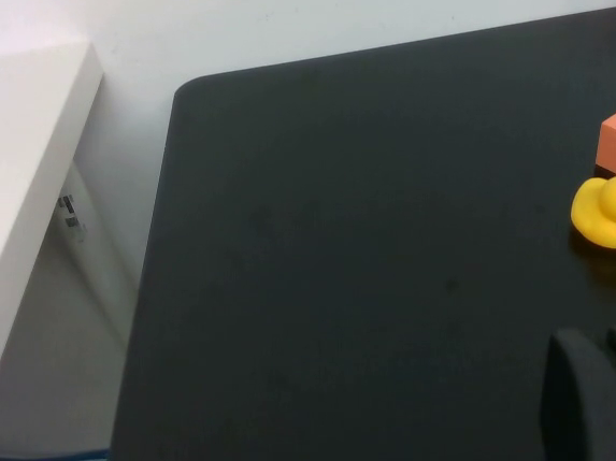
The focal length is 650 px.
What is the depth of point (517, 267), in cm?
42.4
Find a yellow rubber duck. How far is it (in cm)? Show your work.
Position in the image: (610, 209)
Edges: (611, 178), (611, 247)
Apparent size = 247 - 178 = 69 px
Actual size: about 4.4 cm
Depth = focal length * actual size / apparent size = 650 * 4.4 / 69 = 41.4 cm
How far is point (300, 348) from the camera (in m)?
0.395
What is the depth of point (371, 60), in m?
0.677
